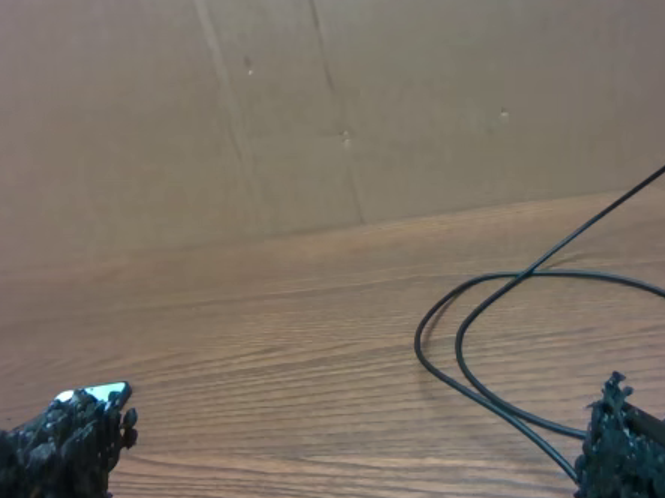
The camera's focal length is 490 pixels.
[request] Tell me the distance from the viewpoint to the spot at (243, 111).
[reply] approximately 629 millimetres
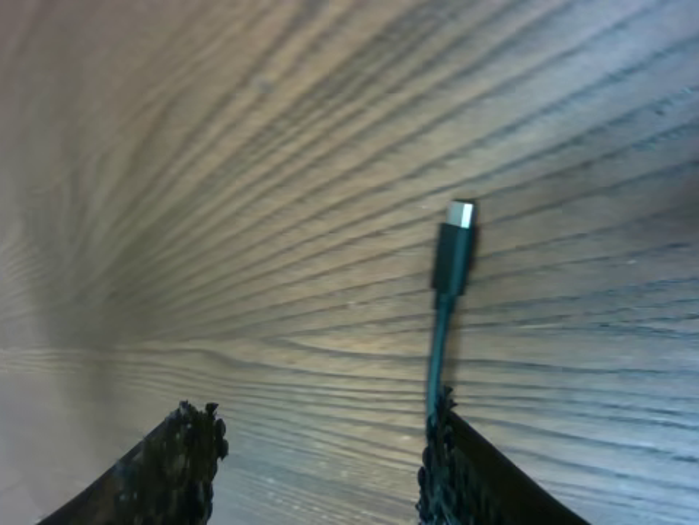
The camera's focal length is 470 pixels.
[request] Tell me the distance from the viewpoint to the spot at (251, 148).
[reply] approximately 190 millimetres
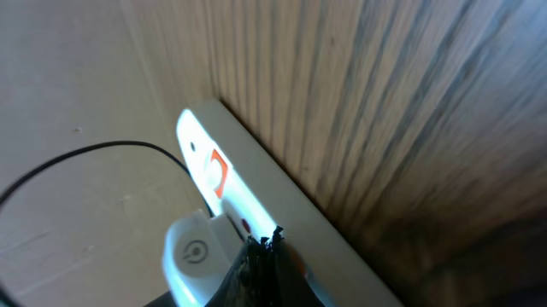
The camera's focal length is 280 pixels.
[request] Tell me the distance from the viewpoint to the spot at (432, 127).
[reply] approximately 55 millimetres
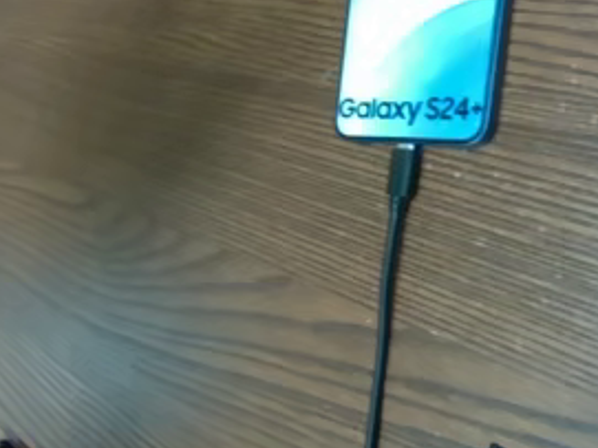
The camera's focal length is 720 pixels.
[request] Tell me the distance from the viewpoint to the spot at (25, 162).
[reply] approximately 530 millimetres
